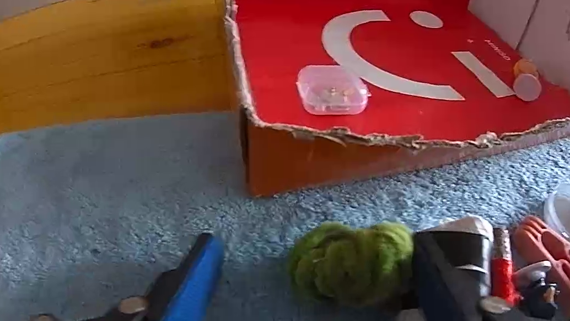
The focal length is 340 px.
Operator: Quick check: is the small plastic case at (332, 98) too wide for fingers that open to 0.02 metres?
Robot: Yes
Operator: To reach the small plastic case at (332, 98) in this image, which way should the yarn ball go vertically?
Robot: Up
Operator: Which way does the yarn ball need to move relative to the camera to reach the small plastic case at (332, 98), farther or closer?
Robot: Farther
